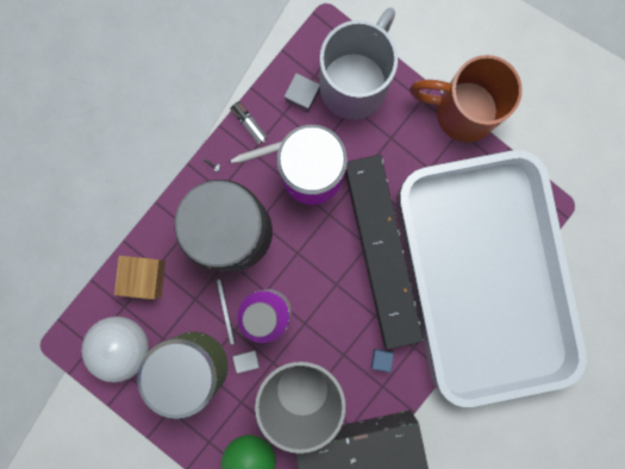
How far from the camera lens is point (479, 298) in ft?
2.820

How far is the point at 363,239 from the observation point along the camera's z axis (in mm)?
825

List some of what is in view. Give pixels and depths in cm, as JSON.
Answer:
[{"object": "box", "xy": [366, 462], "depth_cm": 78.3}, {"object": "mug", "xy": [357, 67], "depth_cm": 87.2}, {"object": "tray", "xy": [491, 279], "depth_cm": 86.0}, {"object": "ball", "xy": [114, 349], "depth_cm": 79.6}]

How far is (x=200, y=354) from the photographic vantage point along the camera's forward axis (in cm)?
75.2

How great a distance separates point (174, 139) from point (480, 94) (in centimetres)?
79.5

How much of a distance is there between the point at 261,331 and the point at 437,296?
9.21 inches

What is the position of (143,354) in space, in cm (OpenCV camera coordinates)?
(-17.2, 12.2, 81.7)

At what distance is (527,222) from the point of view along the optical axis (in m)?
0.863

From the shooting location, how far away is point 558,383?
80.8cm

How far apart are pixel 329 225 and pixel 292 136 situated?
0.149 m

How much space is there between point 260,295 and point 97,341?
179 mm

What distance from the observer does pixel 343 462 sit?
0.783m

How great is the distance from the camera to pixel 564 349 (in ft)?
2.805

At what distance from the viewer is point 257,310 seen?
71.5cm

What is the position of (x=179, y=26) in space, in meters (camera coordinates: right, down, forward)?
(-0.256, -0.400, 1.537)
